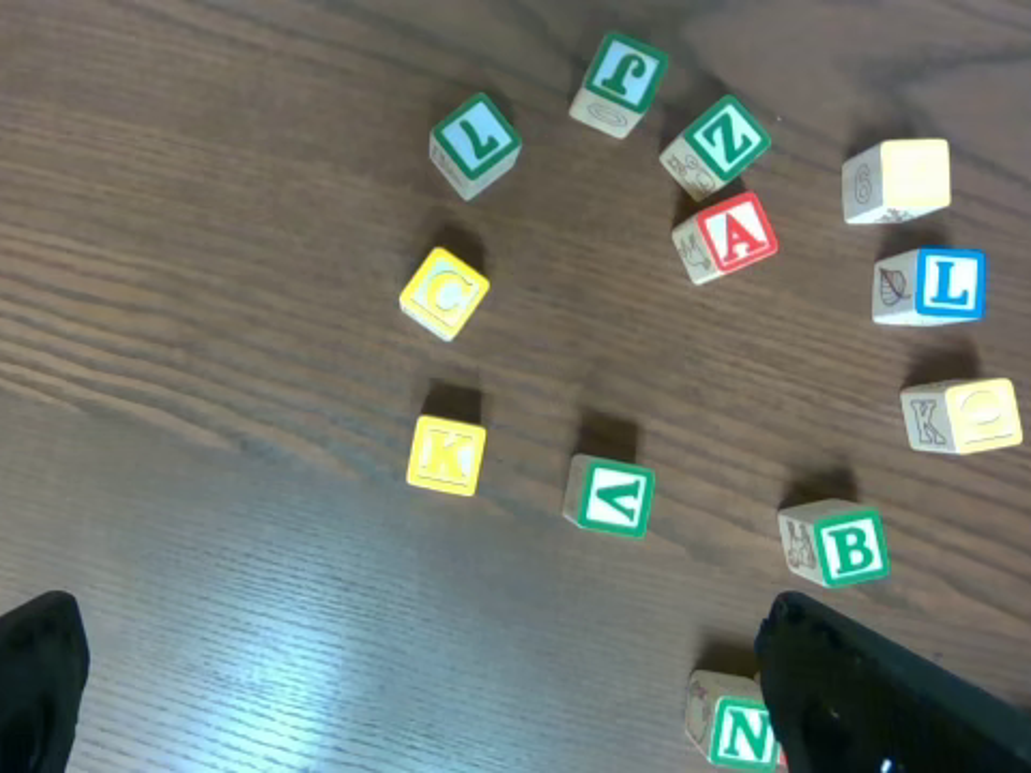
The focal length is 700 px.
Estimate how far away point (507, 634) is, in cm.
33.1
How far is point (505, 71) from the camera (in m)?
0.338
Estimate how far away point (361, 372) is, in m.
0.334
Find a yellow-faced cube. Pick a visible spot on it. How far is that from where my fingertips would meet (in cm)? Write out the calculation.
Where the fingertips would meet: pixel (408, 634), depth ≈ 9.5 cm
Yellow-faced cube: pixel (445, 290), depth ≈ 30.4 cm
Ahead = object depth - fingertip depth = 30.4 - 9.5 = 20.9 cm
Right of the fingertips ≈ 1.4 cm
Down from the fingertips ≈ -7.6 cm
Distance = √(ahead² + right² + down²) = √(20.9² + 1.4² + (-7.6)²) = 22.3 cm
